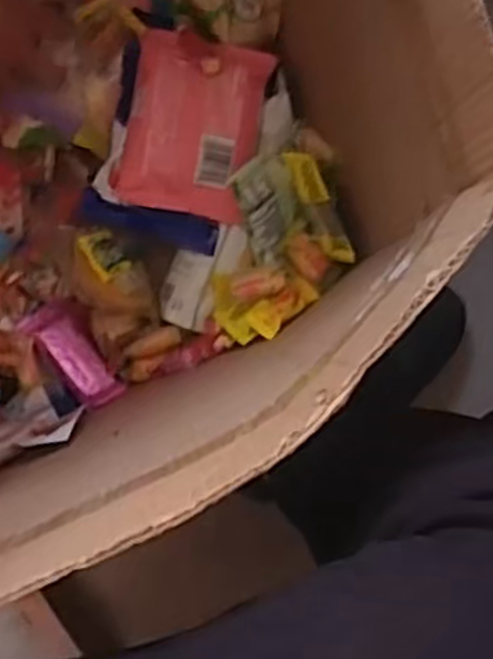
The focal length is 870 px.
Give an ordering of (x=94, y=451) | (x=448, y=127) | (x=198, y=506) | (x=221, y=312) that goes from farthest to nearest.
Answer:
(x=221, y=312), (x=94, y=451), (x=448, y=127), (x=198, y=506)

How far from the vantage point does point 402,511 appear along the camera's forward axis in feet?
1.218

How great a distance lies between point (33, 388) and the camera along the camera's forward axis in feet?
2.413

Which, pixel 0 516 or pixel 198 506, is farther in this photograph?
pixel 0 516

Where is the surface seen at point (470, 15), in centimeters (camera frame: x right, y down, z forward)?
(9.8, -13.8, 37.8)

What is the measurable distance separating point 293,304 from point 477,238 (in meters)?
0.349

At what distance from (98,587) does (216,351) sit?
24.1 centimetres

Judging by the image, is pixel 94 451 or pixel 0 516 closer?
pixel 0 516

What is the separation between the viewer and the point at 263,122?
702 millimetres

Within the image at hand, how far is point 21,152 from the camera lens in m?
0.762

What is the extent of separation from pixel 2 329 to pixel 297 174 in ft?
0.904

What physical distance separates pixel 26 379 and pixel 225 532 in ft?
0.712

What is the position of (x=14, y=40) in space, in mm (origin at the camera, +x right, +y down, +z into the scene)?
(-161, -201, 617)

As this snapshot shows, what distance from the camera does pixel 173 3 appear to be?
699 mm

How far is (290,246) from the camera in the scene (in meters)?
0.709

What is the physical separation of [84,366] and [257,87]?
26.9 cm

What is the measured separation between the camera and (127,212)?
2.304 ft

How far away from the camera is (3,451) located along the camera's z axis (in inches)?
25.60

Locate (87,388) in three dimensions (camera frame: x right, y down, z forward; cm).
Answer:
(-13.1, 4.9, 73.2)

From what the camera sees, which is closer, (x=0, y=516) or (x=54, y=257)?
(x=0, y=516)

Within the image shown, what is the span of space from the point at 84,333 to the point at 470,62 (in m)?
0.444

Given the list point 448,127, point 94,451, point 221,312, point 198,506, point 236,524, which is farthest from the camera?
point 236,524

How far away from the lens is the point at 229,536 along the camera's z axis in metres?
0.772
